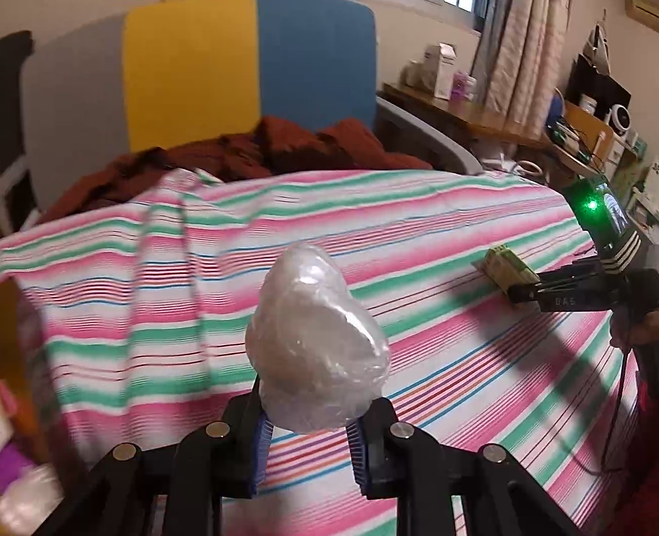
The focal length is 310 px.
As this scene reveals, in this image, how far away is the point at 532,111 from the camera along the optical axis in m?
1.170

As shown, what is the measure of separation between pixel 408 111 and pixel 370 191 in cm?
85.1

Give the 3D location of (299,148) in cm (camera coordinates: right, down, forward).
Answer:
(-5.1, -21.7, 53.1)

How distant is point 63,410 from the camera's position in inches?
5.80

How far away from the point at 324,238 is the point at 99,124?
2.577 ft

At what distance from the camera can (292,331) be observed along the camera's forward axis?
3.35 inches

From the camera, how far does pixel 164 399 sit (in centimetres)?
17.4

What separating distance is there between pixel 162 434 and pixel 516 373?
284 mm

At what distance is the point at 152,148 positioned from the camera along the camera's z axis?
1.663 ft

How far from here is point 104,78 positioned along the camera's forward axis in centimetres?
56.1

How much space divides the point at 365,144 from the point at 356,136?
0.065ft

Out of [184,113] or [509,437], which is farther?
[184,113]

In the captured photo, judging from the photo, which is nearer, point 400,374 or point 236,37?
point 400,374

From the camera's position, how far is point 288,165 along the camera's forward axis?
0.576m

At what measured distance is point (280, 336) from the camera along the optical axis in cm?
8.5

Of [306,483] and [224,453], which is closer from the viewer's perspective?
[224,453]

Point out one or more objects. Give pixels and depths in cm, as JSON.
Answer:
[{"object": "rust-red blanket", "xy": [265, 152], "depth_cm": 63.7}, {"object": "bed", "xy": [417, 217], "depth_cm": 38.5}, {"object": "padded headboard", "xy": [194, 66], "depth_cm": 64.9}]

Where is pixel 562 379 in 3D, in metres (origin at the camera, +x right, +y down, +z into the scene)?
(0.230, 0.102, 0.226)
